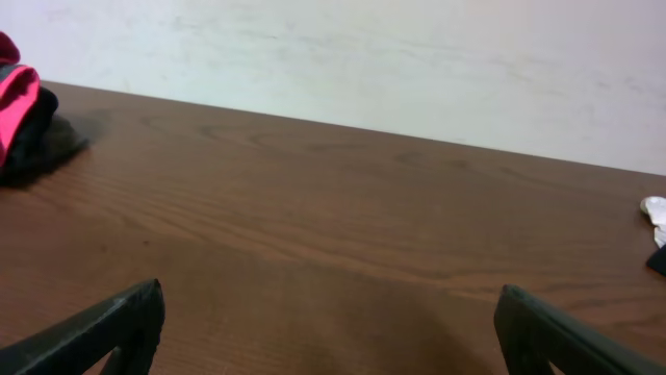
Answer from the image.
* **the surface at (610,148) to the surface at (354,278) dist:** 50.4 cm
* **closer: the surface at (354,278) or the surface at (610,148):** the surface at (354,278)
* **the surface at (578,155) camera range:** 55.5 cm
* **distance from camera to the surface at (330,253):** 34.4 cm
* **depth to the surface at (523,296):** 8.4 cm
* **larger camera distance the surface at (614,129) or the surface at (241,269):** the surface at (614,129)
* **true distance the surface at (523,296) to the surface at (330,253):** 26.8 cm
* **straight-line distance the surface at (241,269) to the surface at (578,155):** 56.4 cm
